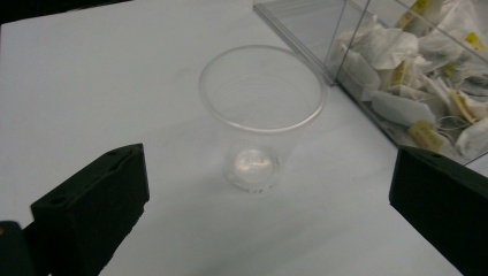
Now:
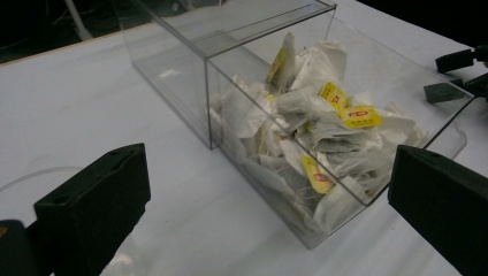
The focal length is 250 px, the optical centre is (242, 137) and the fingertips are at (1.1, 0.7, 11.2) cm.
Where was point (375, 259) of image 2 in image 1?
out of view
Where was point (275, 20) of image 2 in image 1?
out of view
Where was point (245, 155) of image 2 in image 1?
[377, 89]
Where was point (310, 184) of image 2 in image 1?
[456, 113]
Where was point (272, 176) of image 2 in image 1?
[411, 105]
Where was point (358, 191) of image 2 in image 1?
out of view
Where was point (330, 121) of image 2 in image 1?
[479, 62]
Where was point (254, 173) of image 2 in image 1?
[384, 106]
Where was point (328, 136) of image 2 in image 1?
[478, 74]
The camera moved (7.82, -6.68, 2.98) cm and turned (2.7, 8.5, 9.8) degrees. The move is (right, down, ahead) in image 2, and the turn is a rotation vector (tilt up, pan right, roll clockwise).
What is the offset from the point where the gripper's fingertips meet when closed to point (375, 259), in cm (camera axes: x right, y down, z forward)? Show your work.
Match in image 1: out of view, so can't triangulate
Depth by eye ≈ 20.0 cm
Right of the camera ≈ 10.8 cm
Down from the camera ≈ 9.9 cm
From the fingertips = (right, down, depth) - fingertips = (10.8, 9.9, 20.0) - (1.1, 0.7, 11.2) = (9.7, 9.2, 8.8) cm
Would the fingertips close on that exact spot? no
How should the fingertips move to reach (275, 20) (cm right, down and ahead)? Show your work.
Match in image 1: out of view, so can't triangulate
Depth by eye ≈ 21.8 cm
Right of the camera = (x - centre x) * depth / focal length = (275 - 242) * 21.8 / 250 = 2.9 cm
Down from the camera = (y - centre y) * depth / focal length = (20 - 137) * 21.8 / 250 = -10.2 cm
From the fingertips = (right, down, depth) - fingertips = (2.9, -10.2, 21.8) - (1.1, 0.7, 11.2) = (1.8, -10.9, 10.6) cm
Would the fingertips close on that exact spot? no
